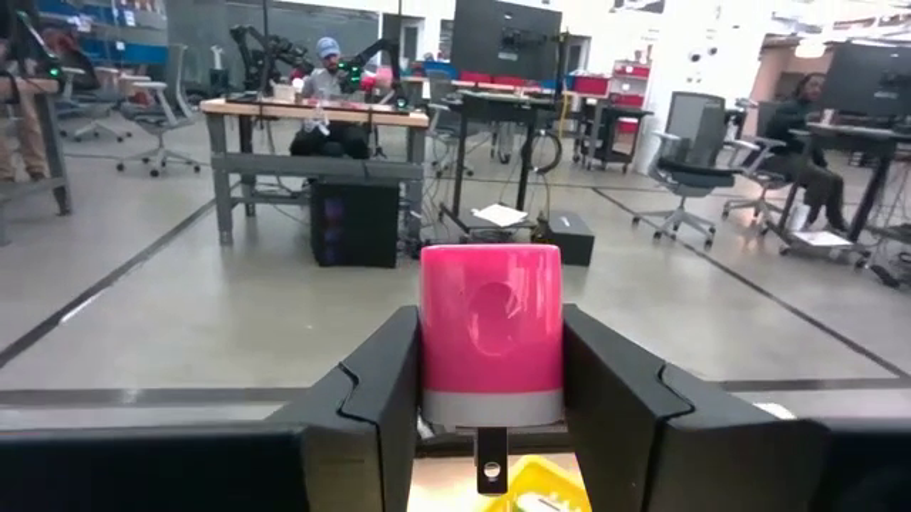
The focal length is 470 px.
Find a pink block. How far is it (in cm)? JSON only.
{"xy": [491, 305], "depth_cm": 8.7}
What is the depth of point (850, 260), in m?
3.693
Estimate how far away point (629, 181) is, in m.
5.296
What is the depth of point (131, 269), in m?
2.450
